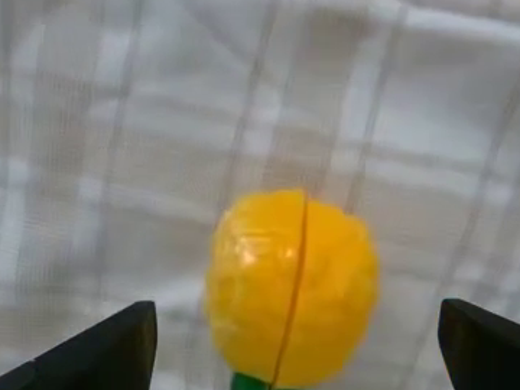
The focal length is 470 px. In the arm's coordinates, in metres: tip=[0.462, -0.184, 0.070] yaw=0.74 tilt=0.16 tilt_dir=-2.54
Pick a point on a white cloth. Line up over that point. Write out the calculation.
White cloth: pixel (62, 113)
Going straight down, the gripper lands at: (305, 313)
Offset right in the image ~ -0.081 m
Offset up in the image ~ 0.042 m
Image right, in the arm's axes = (cos(yaw), sin(yaw)) = (cos(0.74), sin(0.74)) = (0.738, 0.674)
Image up, in the arm's axes = (-sin(yaw), cos(yaw)) = (-0.674, 0.738)
Move = offset right * image right + offset up * image up = -0.081 * (0.738, 0.674) + 0.042 * (-0.674, 0.738) = (-0.088, -0.024) m
Goal = tip + move = (0.462, -0.184) + (-0.088, -0.024) = (0.374, -0.208) m
Distance to move = sqrt((-0.088)**2 + (-0.024)**2) = 0.091 m
Lined up before the move (within 0.02 m)? 0.091 >= 0.02, so no
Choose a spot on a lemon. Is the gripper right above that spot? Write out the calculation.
Lemon: pixel (293, 272)
Going straight down, the gripper lands at: (305, 313)
Offset right in the image ~ -0.003 m
Offset up in the image ~ 0.010 m
Image right, in the arm's axes = (cos(yaw), sin(yaw)) = (cos(0.74), sin(0.74)) = (0.738, 0.674)
Image up, in the arm's axes = (-sin(yaw), cos(yaw)) = (-0.674, 0.738)
Move = offset right * image right + offset up * image up = -0.003 * (0.738, 0.674) + 0.010 * (-0.674, 0.738) = (-0.009, 0.005) m
Goal = tip + move = (0.462, -0.184) + (-0.009, 0.005) = (0.453, -0.179) m
Distance to move = sqrt((-0.009)**2 + 0.005**2) = 0.010 m
Lined up (within 0.02 m)? 0.010 < 0.02, so yes
